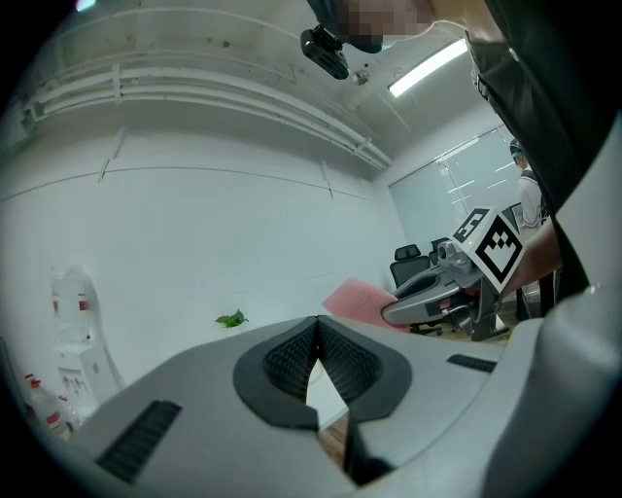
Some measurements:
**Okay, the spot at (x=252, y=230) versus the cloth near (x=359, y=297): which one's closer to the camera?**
Pretty sure it's the cloth near (x=359, y=297).

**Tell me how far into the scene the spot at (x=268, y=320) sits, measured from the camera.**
It's about 3.6ft away.

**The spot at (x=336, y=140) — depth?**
Close to 5.9ft.

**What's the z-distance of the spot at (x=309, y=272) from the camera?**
Roughly 4.7ft.

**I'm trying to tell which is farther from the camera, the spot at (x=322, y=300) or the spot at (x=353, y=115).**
The spot at (x=353, y=115) is more distant.

